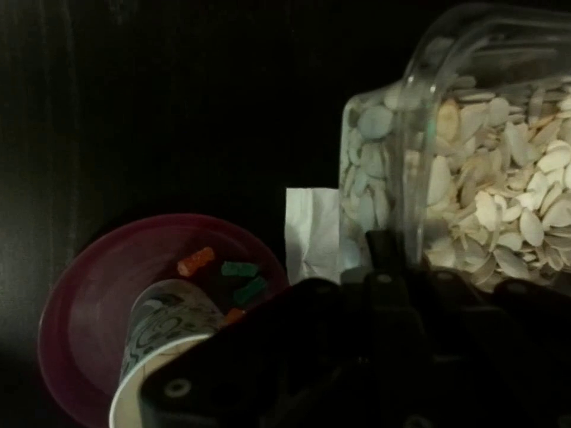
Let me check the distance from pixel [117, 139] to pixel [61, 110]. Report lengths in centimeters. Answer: 3.7 cm.
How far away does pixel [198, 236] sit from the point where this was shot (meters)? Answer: 0.337 m.
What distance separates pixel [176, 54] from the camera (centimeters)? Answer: 30.3 cm.
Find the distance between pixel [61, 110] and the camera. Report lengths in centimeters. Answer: 28.7 cm.
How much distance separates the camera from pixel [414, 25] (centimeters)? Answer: 36.4 cm.
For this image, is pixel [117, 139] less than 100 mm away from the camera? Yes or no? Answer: No.
